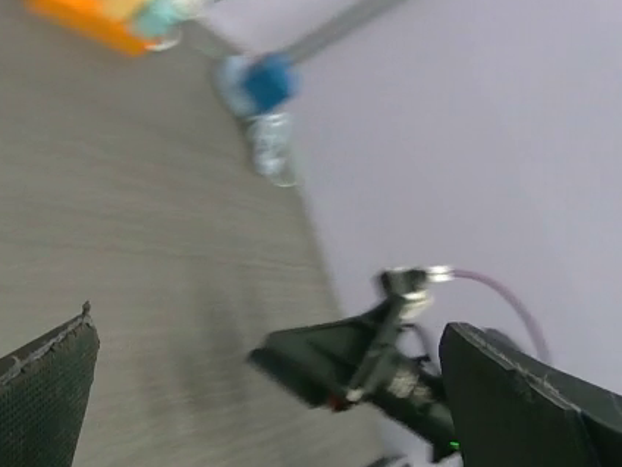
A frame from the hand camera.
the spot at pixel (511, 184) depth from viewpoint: 87cm
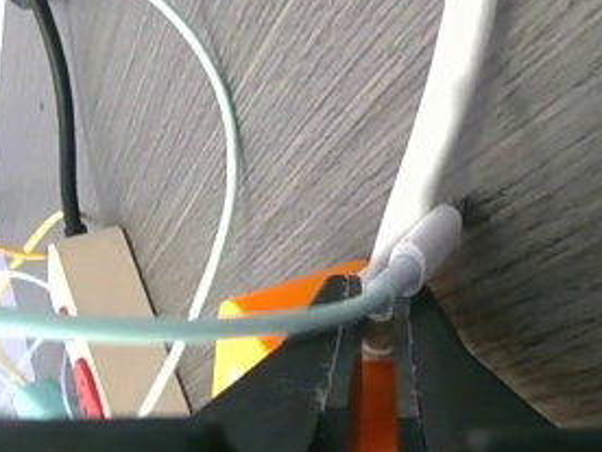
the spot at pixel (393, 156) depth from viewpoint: 16cm
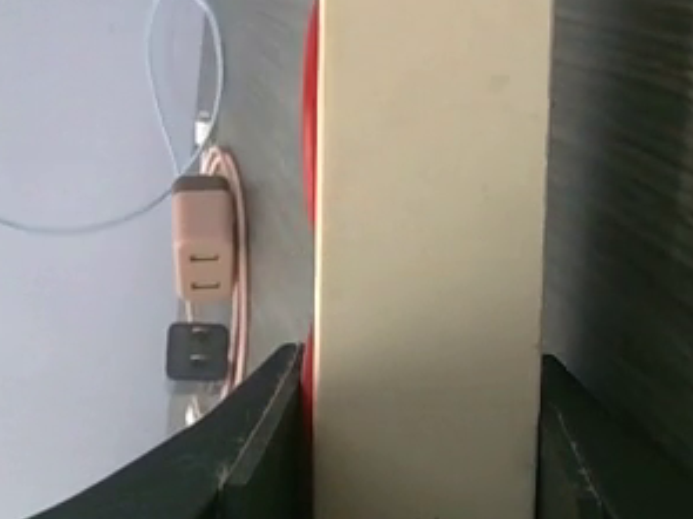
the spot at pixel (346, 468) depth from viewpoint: 11cm
